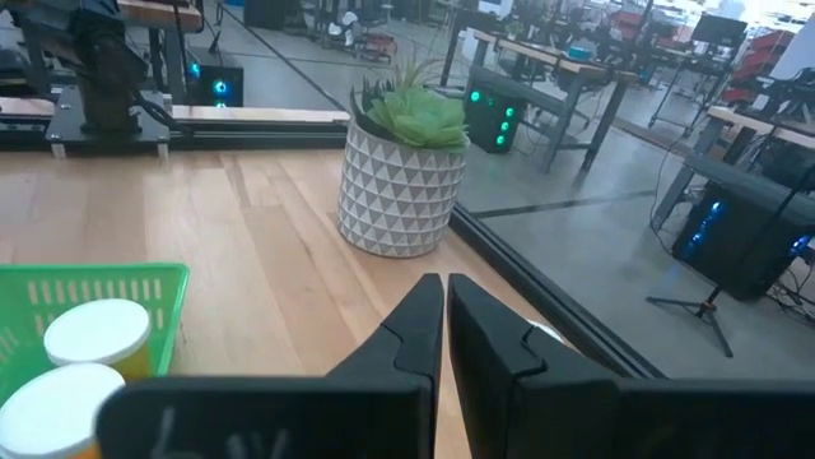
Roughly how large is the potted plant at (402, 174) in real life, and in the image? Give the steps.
Actual size ≈ 20.6 cm
Edges: (393, 257), (415, 63)
Size in pixels = √((415 - 393)² + (257 - 63)²) = 195 px
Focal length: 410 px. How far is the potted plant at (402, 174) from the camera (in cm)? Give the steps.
Depth = focal length × actual size / size in pixels = 410 × 20.6 / 195 = 43.3 cm
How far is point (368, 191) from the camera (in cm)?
41.8
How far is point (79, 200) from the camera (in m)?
0.423
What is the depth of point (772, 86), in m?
2.597
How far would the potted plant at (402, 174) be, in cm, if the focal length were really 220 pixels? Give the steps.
Depth = focal length × actual size / size in pixels = 220 × 20.6 / 195 = 23.2 cm
